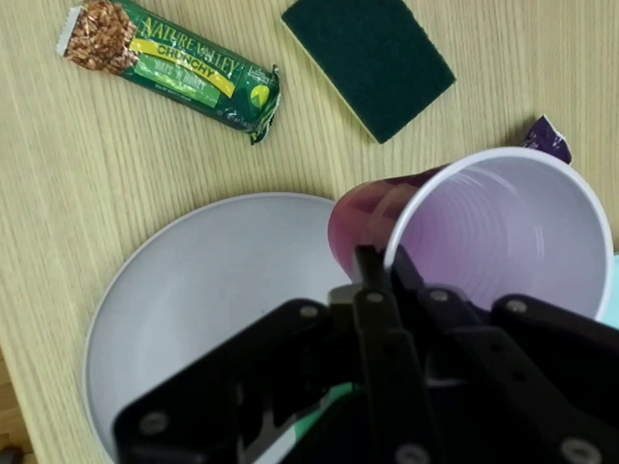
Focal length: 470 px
Calculate the distance from the spot at pixel (76,127) to the green Nature Valley bar seen at (174,64).
Answer: 81 millimetres
Does the spot at pixel (594,277) appear deeper in the image than the green Nature Valley bar seen at (174,64)? Write 1 for yes and 0 for no.
Answer: 0
How far off is the sponge seen at (371,67) from whoever took this picture?
Answer: 318 millimetres
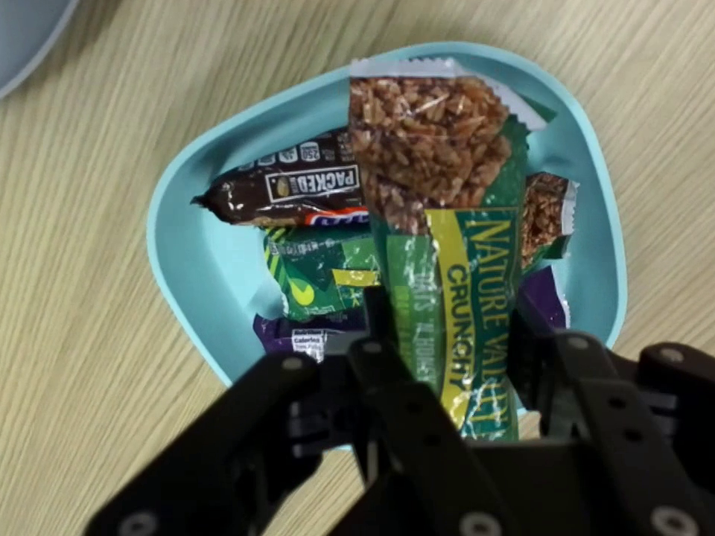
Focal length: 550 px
Calculate the distance from the spot at pixel (156,416) to the turquoise dish seen at (227,260).
Answer: 121 millimetres
Does the spot at pixel (580,32) appear deeper in the image than the turquoise dish seen at (227,260)? Write 1 for yes and 0 for no.
Answer: 0
How far off is the spot at pixel (690,336) from whoever took this picture?
Answer: 274 millimetres
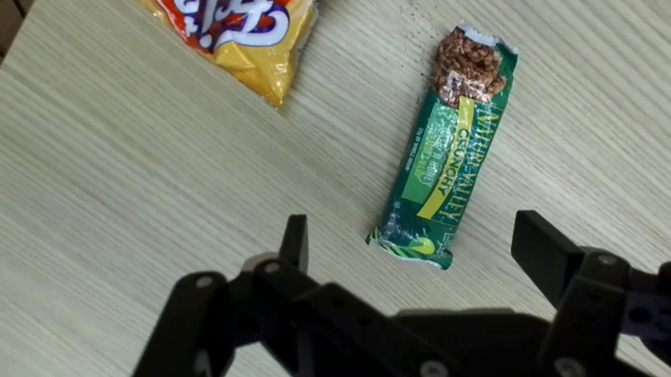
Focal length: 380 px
Calculate the distance from the spot at pixel (372,53) to the Nature Valley Crunchy bar seen at (445,152).
Answer: 68 millimetres
How far off is the Nature Valley Crunchy bar seen at (445,152) from whoever took this picture?
Answer: 201 millimetres
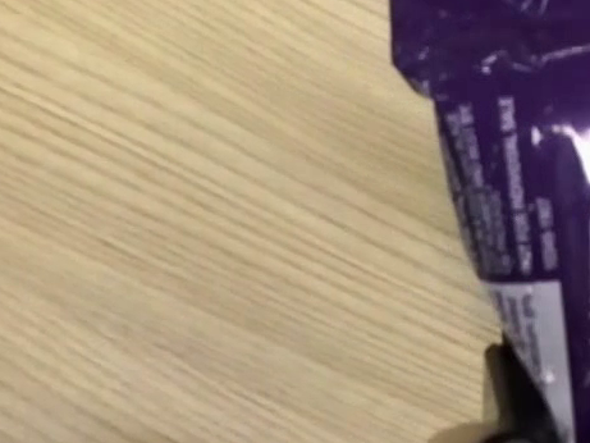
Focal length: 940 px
Calculate the distance from the spot at pixel (72,27) to the spot at pixel (79,391).
Answer: 108 millimetres
How far off is the spot at pixel (74,128) from whoever took this picture?
Answer: 284 millimetres
